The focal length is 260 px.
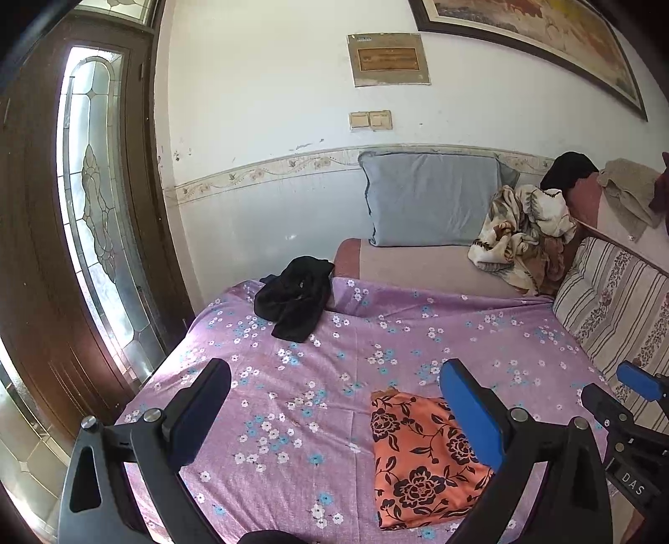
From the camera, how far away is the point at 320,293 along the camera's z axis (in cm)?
88.9

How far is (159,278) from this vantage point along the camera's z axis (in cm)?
103.7

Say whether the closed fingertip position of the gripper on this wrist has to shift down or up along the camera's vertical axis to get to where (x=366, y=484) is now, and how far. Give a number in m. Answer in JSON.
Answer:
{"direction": "down", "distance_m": 0.301}

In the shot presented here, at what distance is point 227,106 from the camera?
897mm

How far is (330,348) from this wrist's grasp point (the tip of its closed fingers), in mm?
613

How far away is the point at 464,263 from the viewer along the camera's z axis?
0.812 m

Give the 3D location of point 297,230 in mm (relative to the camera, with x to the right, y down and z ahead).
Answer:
(-157, -256, 1108)

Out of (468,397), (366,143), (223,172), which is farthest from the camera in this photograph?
(223,172)

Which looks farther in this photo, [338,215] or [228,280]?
[228,280]

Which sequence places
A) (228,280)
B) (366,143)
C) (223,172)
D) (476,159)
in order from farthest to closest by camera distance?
1. (228,280)
2. (223,172)
3. (366,143)
4. (476,159)

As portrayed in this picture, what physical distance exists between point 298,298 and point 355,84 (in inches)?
35.66

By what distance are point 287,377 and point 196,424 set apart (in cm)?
58.7

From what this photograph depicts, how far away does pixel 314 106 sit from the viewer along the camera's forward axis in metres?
0.877

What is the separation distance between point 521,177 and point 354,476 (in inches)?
49.67

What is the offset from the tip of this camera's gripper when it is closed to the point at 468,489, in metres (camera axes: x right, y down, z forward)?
(0.204, 0.269, 0.127)

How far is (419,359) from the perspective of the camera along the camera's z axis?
642mm

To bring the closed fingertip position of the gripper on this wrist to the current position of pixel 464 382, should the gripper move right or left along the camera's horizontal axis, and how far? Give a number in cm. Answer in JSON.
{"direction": "right", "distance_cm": 5.4}

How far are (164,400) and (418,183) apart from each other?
1086mm

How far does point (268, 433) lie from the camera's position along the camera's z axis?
46.4 centimetres

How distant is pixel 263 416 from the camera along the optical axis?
50.7 cm

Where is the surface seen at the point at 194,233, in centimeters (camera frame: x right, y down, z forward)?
(-72.5, -28.6, 118.1)

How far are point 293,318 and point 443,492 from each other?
0.648 m

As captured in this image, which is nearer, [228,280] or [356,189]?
[356,189]

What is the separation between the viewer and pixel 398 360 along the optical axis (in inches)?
25.57

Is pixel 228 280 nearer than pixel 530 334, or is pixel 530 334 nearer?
pixel 530 334

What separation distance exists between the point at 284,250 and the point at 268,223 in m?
0.145

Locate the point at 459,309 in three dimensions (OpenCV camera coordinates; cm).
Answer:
(41.8, 7.0, 77.9)
